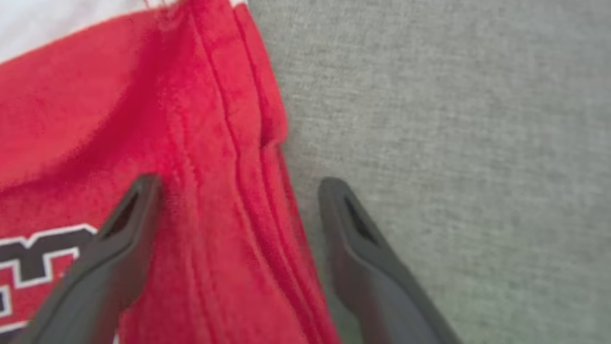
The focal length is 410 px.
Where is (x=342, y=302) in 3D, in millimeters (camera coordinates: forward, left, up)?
(89, -8, -28)

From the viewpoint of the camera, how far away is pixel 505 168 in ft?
0.341

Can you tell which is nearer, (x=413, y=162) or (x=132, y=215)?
(x=132, y=215)

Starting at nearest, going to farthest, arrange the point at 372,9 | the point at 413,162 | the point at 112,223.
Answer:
the point at 112,223 → the point at 413,162 → the point at 372,9

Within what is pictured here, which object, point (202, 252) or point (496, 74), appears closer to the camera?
point (202, 252)

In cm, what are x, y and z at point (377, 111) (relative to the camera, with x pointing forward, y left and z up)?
(11.1, -1.9, 1.6)

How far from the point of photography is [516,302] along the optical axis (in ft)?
0.305

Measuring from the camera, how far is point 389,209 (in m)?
0.100

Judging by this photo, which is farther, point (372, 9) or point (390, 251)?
point (372, 9)

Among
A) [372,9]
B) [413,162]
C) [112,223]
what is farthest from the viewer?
[372,9]

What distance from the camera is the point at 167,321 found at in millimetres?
84

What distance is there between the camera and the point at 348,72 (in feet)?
0.382

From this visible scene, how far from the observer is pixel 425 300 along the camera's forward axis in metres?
0.076

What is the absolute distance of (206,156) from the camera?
98 mm

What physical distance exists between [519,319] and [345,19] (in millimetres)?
90

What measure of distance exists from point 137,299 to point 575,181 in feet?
0.340

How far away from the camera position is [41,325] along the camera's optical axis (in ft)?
0.193

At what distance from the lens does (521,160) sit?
10.5cm

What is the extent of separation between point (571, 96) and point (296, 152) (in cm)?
7.1

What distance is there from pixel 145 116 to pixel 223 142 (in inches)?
0.91

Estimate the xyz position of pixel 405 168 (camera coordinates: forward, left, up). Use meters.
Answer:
(0.104, -0.024, 0.001)

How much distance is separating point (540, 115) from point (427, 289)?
0.053 meters

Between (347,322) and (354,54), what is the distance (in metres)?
0.072
